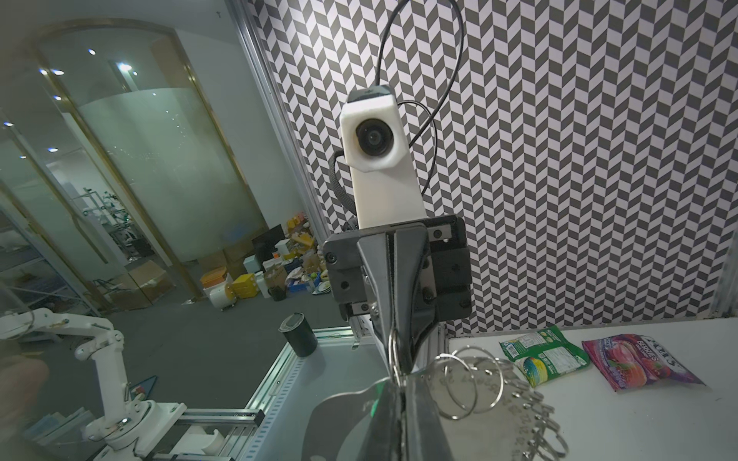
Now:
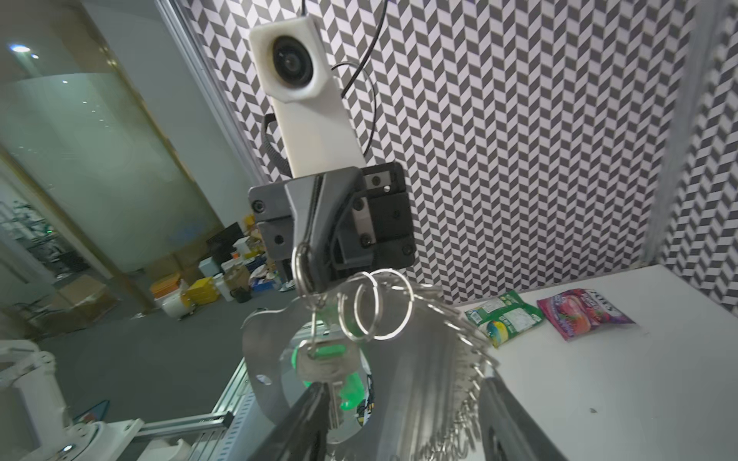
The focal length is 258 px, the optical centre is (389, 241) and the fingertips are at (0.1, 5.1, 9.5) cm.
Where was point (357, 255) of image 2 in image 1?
[419, 310]
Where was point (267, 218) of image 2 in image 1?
[337, 268]
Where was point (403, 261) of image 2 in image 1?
[460, 314]
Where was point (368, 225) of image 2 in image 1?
[430, 280]
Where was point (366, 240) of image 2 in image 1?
[428, 295]
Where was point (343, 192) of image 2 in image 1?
[416, 261]
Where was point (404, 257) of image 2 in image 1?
[462, 311]
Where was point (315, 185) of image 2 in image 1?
[388, 249]
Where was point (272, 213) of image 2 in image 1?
[342, 264]
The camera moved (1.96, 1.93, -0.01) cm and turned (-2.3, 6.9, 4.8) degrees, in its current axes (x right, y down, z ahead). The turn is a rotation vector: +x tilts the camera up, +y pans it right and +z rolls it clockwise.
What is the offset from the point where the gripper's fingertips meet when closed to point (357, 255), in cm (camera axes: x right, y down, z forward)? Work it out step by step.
Match in image 1: (419, 310)
Lens distortion: small, but non-square pixels can throw off triangulation
Depth: about 15.6 cm
Right of the camera = (x - centre x) * depth / focal length = (357 - 389) * 15.6 / 258 = -1.9 cm
Down from the camera = (y - centre y) * depth / focal length = (255 - 241) * 15.6 / 258 = 0.8 cm
Offset = (right, down, depth) - fingertips = (-1.9, 0.8, 15.6) - (0.1, 5.1, 9.5) = (-2.0, -4.3, 6.1) cm
Between the fingers? no
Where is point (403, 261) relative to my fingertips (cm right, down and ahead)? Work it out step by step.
Match in image 1: (460, 314)
Lens distortion: small, but non-square pixels can throw off triangulation
Depth: about 17.5 cm
Right of the camera = (x - centre x) * depth / focal length = (403 - 389) * 17.5 / 258 = 0.9 cm
Down from the camera = (y - centre y) * depth / focal length = (261 - 241) * 17.5 / 258 = 1.4 cm
Offset = (right, down, depth) - fingertips = (0.9, 1.4, 17.5) - (0.1, 5.1, 9.5) = (0.8, -3.7, 8.0) cm
Between the fingers? no
